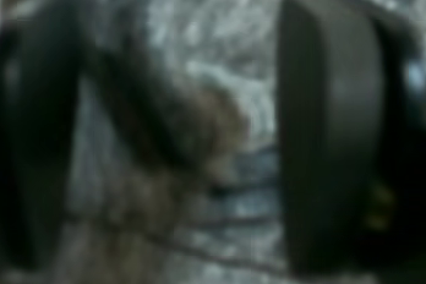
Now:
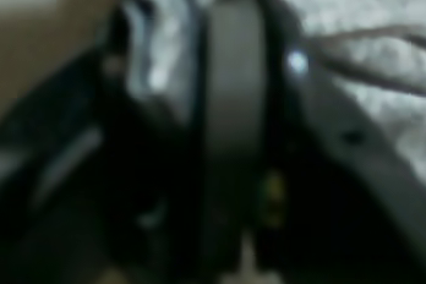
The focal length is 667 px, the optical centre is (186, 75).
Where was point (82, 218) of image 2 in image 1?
on the gripper
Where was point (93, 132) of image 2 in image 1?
on the gripper
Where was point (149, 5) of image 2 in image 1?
moved
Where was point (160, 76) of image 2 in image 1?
moved
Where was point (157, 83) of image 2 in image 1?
moved
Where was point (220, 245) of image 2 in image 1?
on the gripper
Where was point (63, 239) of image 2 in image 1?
on the gripper
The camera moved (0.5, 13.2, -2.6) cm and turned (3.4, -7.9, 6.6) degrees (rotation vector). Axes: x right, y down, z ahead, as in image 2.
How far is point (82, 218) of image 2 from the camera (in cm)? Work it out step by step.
Match in image 1: it moves with the camera, so can't triangulate
Depth: about 8.8 cm
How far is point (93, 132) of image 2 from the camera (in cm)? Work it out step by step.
Match in image 1: it moves with the camera, so can't triangulate
Depth: about 8.8 cm
